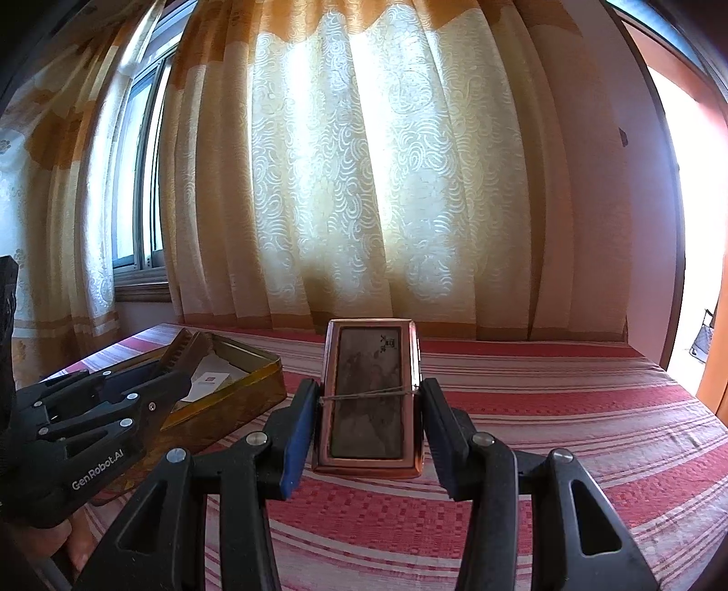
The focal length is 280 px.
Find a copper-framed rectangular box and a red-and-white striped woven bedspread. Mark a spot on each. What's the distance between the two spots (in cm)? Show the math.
Copper-framed rectangular box: at (408, 464), depth ≈ 9.1 cm
Red-and-white striped woven bedspread: at (352, 518), depth ≈ 16.2 cm
Difference in the image plane ≈ 9.6 cm
Depth difference = 16.2 - 9.1 = 7.1 cm
Total distance = sqrt(difference in the image plane^2 + depth difference^2) = sqrt(9.6^2 + 7.1^2) = 11.9 cm
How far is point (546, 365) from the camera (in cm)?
36.7
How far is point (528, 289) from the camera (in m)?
0.435
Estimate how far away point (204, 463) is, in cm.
6.6
